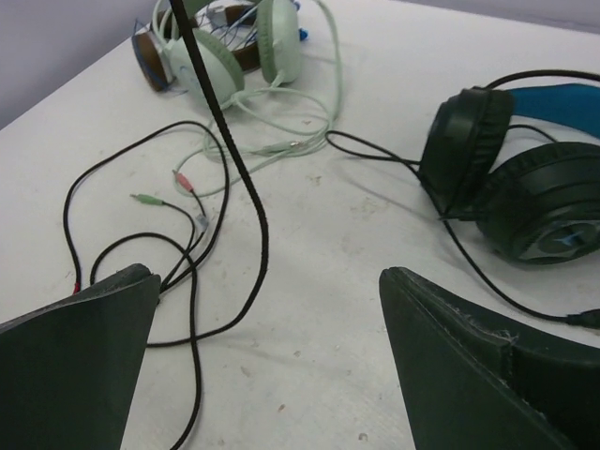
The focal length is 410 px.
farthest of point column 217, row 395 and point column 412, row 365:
Point column 217, row 395.
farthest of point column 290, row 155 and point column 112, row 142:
Point column 112, row 142.
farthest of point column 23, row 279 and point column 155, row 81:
Point column 155, row 81.
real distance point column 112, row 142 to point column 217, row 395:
15 inches.
